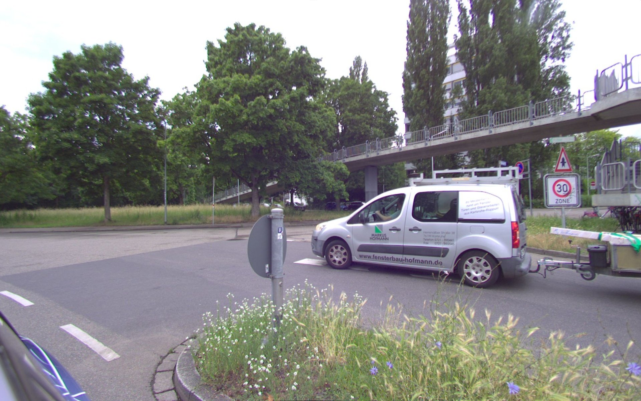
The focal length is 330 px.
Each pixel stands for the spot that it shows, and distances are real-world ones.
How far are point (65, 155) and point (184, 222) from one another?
8.17 metres

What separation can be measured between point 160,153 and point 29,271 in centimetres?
1672

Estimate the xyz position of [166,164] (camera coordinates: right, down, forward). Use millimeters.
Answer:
(-11739, -2690, 26222)

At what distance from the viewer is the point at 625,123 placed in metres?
17.0

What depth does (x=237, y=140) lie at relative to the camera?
1916cm

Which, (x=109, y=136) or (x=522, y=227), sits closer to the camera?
(x=522, y=227)

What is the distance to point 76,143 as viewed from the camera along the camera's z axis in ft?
67.4

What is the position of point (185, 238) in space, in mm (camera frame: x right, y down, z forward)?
(-5450, 1612, 14000)

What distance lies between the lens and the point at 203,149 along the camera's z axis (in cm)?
2137

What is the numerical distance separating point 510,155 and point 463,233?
39.2 m

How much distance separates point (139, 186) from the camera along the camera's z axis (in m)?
26.0

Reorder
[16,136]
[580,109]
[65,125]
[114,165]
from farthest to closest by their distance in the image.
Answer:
[16,136] > [114,165] > [65,125] > [580,109]

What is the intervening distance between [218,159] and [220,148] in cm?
108

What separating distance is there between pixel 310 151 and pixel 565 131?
16.0m

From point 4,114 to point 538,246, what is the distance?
3370cm

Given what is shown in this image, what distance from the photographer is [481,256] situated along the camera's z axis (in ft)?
17.8

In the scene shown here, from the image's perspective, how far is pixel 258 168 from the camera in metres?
22.1

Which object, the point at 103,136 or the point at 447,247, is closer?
the point at 447,247

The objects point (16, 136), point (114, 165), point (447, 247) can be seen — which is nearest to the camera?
point (447, 247)

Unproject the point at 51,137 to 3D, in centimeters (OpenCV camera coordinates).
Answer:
(-1548, -351, 1954)

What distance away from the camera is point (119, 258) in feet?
29.3

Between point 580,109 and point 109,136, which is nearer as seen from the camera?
point 580,109

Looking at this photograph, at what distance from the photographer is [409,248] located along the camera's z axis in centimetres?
608
